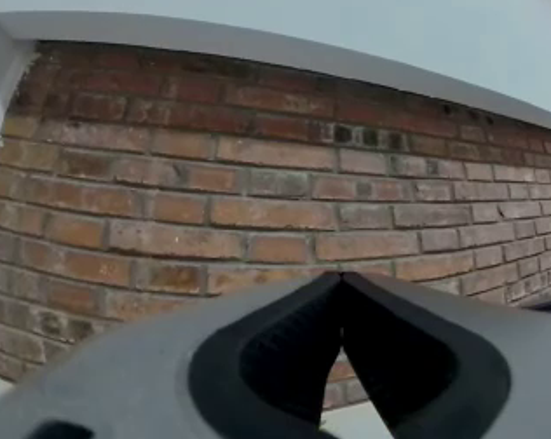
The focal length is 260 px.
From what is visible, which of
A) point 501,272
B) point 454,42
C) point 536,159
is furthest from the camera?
point 536,159

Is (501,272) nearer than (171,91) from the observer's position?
No

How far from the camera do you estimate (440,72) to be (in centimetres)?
39.7

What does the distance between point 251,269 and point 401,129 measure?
1.472 ft

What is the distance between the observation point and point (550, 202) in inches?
23.98

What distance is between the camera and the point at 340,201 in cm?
51.5

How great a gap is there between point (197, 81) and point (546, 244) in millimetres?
1106

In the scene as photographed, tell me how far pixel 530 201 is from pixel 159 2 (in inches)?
42.64

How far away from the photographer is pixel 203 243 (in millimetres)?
479

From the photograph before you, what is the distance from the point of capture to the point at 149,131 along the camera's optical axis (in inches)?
18.62

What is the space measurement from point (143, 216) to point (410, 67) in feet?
1.858

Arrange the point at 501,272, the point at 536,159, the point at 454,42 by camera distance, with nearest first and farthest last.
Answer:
the point at 454,42 < the point at 501,272 < the point at 536,159

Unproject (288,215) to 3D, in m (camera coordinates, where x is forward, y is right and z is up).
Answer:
(0.499, 0.024, 0.008)

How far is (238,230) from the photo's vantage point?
48.9cm

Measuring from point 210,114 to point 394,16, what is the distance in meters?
0.431

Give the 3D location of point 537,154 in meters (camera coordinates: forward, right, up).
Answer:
(0.616, 0.907, 0.171)

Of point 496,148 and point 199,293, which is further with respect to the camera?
point 496,148

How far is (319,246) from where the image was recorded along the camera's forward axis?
19.82 inches

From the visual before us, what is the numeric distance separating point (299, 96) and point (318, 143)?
0.370 feet

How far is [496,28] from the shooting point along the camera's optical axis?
0.433 meters

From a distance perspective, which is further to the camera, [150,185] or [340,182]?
[340,182]

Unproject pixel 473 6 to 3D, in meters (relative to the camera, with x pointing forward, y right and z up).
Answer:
(0.424, 0.531, 0.570)

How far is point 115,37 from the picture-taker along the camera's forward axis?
1.285 feet
